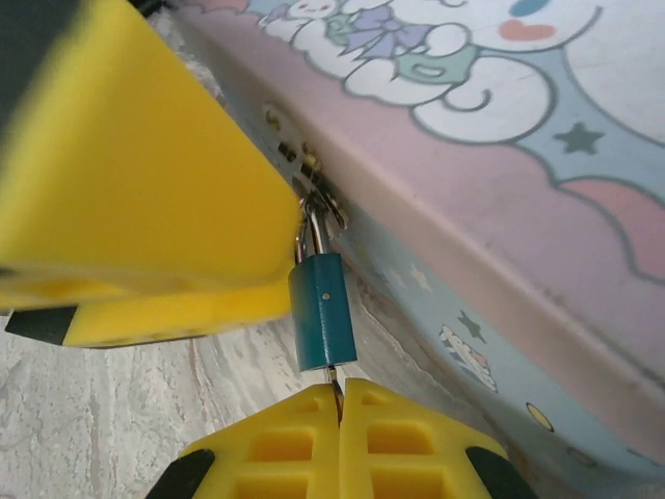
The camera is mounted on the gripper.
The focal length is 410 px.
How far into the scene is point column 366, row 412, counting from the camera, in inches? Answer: 3.0 in from the camera.
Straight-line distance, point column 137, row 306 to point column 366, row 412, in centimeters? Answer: Straight line: 6.9 cm.
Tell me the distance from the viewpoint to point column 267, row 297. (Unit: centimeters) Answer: That's 10.9 cm.
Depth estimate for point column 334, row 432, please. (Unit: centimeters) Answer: Depth: 6.9 cm.
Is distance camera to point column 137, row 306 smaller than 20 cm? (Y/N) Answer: Y
